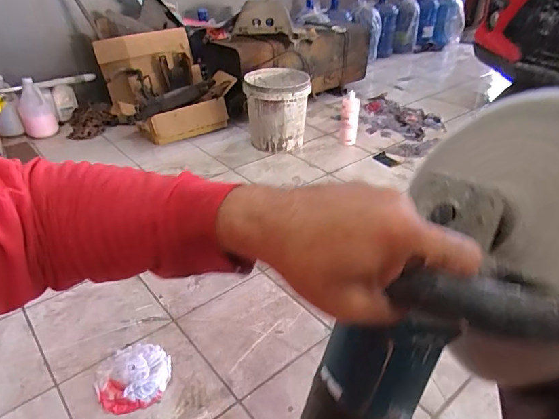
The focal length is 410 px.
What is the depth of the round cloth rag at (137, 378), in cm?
94.5
